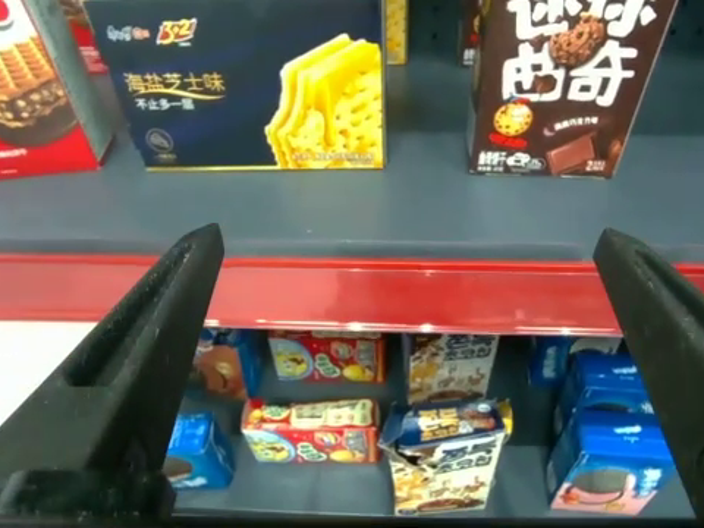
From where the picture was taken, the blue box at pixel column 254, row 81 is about 0.280 meters away.
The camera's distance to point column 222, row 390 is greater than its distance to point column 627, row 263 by 0.520 meters.
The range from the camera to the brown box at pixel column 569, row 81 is 0.260 meters.
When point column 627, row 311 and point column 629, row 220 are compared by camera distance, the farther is point column 629, row 220.
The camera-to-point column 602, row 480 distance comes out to 0.472 meters.
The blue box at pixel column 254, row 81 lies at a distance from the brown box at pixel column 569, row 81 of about 0.178 meters.
